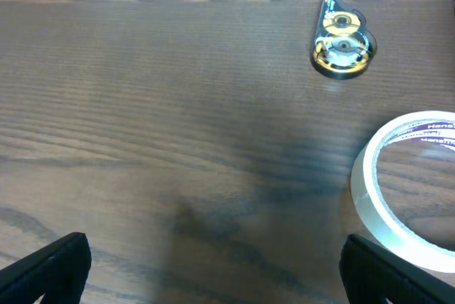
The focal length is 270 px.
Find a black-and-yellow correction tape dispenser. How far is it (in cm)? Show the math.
Position in the image: (344, 41)
Endpoints: (315, 35), (376, 47)
Size in the image = √((376 − 315)² + (47 − 35)²) = 62 px
Real size ≈ 4.7 cm
Depth = focal length × real size ÷ size in the image = 270 × 4.7 ÷ 62 = 20.5 cm
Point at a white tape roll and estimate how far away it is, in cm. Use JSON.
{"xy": [449, 129], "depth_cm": 16.7}
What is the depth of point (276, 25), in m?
0.247
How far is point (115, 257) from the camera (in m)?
0.177
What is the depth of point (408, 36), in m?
0.223
